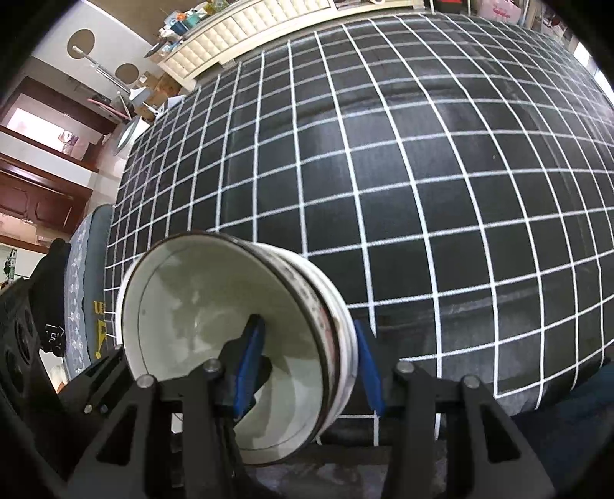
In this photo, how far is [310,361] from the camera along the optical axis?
11.1 cm

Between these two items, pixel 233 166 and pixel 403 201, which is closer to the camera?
pixel 403 201

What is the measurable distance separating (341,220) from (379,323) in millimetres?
88

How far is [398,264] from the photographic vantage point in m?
0.168

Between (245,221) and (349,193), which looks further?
(245,221)

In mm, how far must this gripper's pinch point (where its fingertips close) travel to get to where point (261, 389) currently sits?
47

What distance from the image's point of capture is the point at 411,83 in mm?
185

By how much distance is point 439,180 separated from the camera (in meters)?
0.164

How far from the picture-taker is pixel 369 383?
0.080m

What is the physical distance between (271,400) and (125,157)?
182.1 cm

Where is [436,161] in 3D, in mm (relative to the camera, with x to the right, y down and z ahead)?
(111, -85, 167)

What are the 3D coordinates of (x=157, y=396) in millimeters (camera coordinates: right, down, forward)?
(-53, 48, 60)

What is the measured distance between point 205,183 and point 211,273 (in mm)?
197

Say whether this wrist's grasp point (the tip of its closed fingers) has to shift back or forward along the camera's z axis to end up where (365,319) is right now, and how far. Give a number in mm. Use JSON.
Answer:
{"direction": "forward", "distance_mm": 41}

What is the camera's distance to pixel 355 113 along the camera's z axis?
0.667 ft

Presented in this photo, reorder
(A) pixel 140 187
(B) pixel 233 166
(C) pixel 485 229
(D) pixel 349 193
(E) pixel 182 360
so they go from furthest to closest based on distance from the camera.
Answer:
(A) pixel 140 187 → (B) pixel 233 166 → (D) pixel 349 193 → (C) pixel 485 229 → (E) pixel 182 360

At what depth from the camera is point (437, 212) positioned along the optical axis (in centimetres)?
16.2

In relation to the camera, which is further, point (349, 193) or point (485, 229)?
point (349, 193)

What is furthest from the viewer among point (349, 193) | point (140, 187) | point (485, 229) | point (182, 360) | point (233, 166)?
point (140, 187)

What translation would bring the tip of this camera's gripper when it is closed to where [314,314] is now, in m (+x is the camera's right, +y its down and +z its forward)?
(0.002, -0.017, -0.049)

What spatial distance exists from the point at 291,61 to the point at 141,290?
35.9cm

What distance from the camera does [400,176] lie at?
0.582 feet

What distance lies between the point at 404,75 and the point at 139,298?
31.7 cm

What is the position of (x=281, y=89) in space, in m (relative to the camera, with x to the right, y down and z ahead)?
(-0.035, -0.226, 0.250)

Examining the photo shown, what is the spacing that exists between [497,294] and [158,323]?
0.746ft

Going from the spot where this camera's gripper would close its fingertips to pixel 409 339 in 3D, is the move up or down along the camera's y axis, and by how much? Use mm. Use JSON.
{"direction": "down", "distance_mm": 22}

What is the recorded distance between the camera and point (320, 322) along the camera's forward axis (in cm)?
8.1
